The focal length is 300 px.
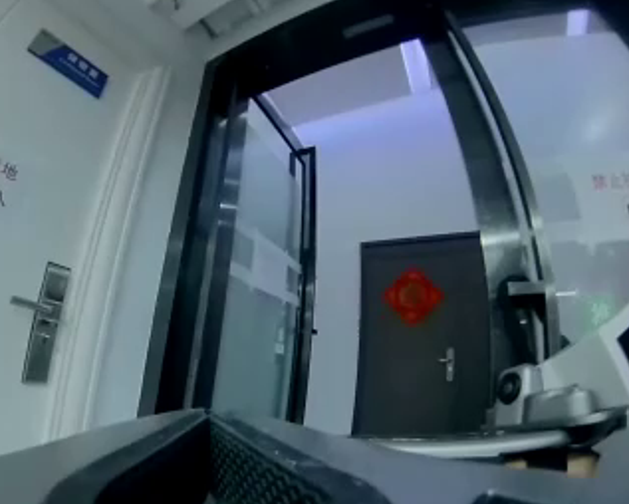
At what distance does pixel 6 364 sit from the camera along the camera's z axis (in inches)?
16.48

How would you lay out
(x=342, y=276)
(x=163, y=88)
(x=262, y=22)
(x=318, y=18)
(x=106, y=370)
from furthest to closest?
(x=342, y=276) > (x=262, y=22) > (x=318, y=18) > (x=163, y=88) > (x=106, y=370)

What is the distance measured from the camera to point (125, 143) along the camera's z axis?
82.7 cm

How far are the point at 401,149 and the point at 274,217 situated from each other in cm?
322.9

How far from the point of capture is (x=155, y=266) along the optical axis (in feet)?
2.949

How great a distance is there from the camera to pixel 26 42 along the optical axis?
0.507 m

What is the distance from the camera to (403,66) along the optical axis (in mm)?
4000

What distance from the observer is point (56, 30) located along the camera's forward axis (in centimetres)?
60.2

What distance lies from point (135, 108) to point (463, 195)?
12.214 ft

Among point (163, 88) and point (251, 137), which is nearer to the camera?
point (163, 88)

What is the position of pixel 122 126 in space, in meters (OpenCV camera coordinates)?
(-0.628, -0.460, 0.845)

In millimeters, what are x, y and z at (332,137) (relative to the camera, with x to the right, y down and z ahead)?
(319, -1681, 4503)

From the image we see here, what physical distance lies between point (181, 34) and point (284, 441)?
5.595ft

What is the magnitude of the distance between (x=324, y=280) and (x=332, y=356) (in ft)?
2.944

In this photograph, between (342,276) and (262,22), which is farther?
(342,276)

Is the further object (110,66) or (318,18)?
(318,18)

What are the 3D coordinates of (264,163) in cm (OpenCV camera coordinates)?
(-22.4, -43.3, 143.6)

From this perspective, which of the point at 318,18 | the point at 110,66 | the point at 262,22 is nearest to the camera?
the point at 110,66

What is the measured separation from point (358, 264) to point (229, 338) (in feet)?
9.342

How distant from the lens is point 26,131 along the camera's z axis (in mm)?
522

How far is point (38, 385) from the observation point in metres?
0.485

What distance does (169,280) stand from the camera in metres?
0.899

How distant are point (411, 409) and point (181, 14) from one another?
12.161ft
